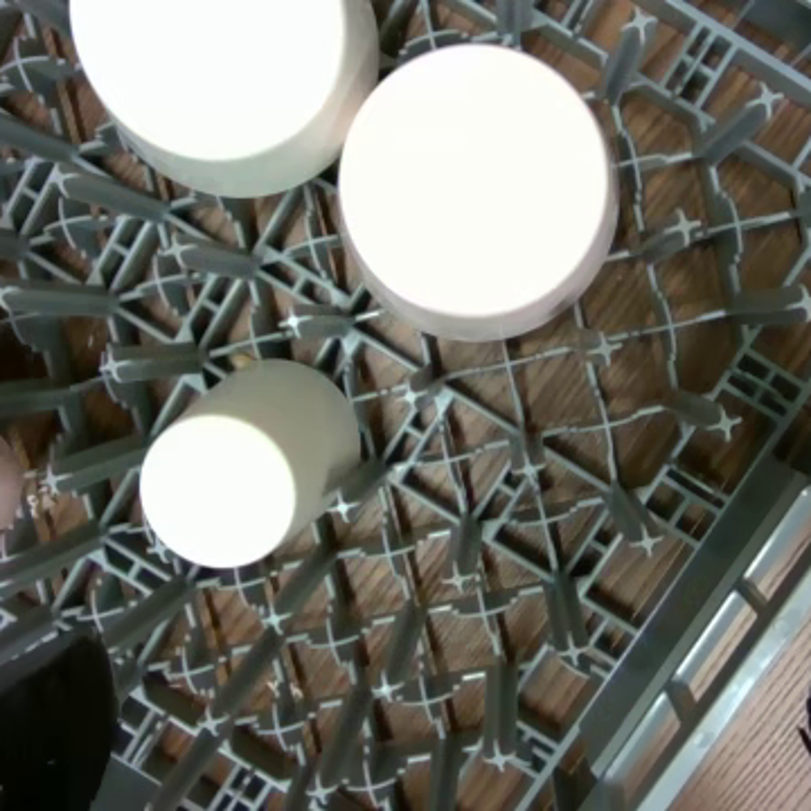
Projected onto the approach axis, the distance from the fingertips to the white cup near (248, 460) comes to 153 mm.
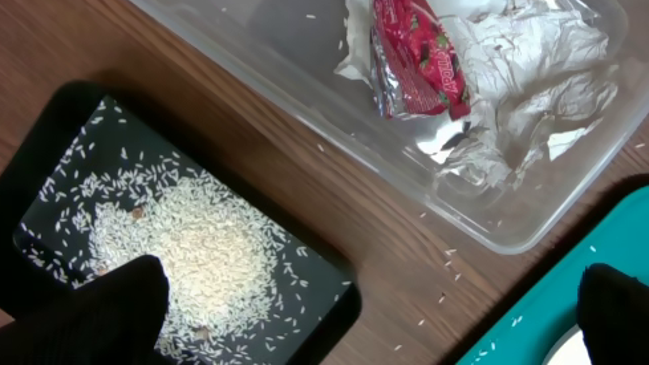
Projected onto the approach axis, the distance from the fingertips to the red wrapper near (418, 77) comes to 195 mm.
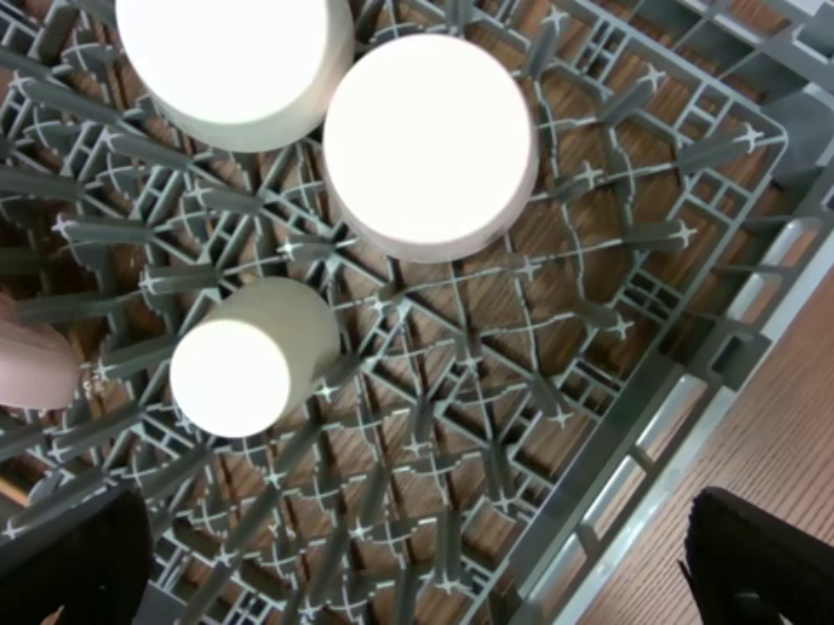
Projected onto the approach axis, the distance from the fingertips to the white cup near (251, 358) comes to 152 mm.
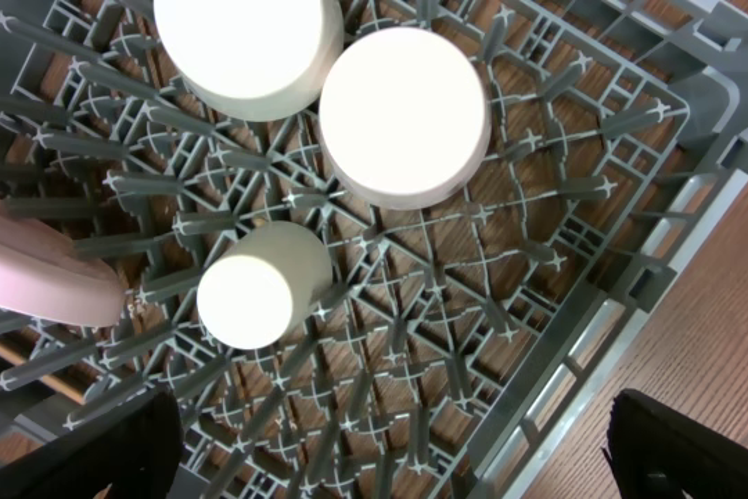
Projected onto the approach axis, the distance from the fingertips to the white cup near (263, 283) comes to 153 mm.
